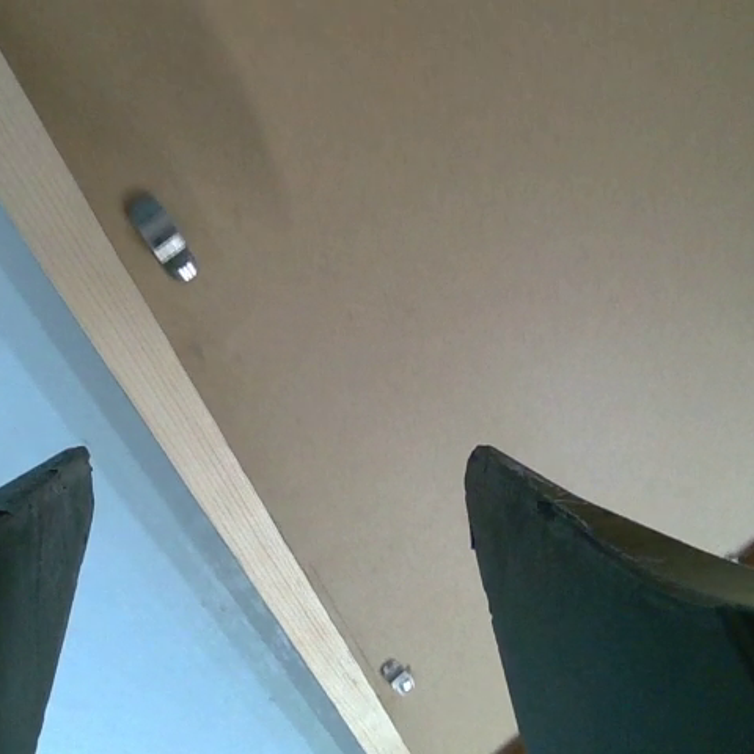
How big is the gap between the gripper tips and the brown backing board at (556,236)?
Approx. 12.3 centimetres.
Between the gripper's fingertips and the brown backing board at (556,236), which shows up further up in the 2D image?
The brown backing board at (556,236).
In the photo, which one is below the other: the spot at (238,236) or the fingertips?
The fingertips.
